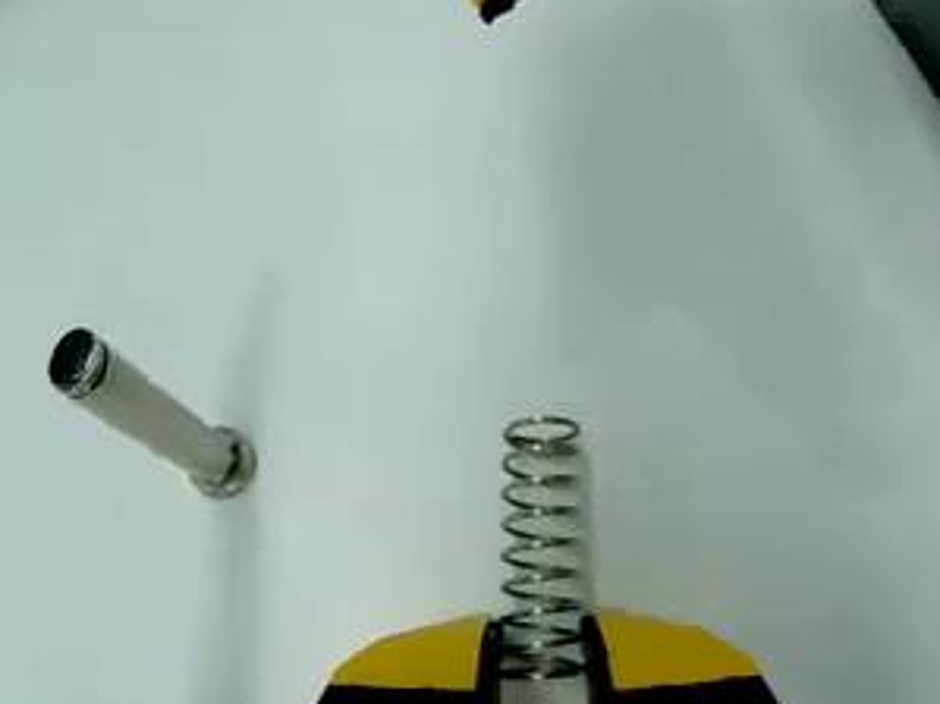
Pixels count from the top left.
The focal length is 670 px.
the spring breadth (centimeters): 1.7
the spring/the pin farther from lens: spring
